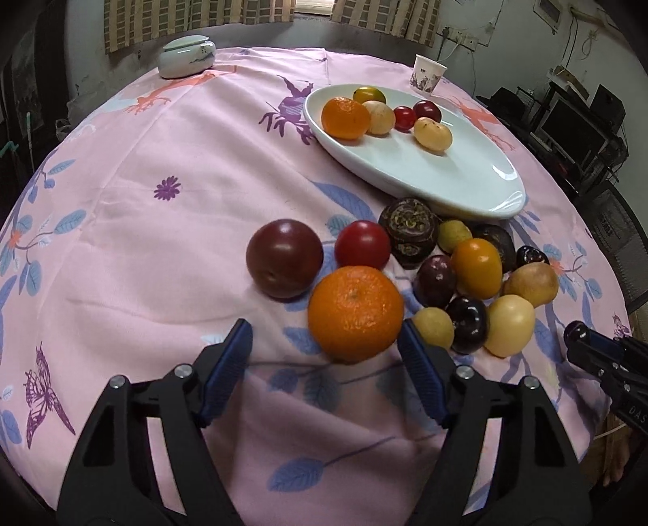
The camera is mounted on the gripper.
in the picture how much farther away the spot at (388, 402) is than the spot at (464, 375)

Around 4 cm

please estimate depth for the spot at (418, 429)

Around 10 cm

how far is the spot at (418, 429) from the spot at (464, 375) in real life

Around 5 cm

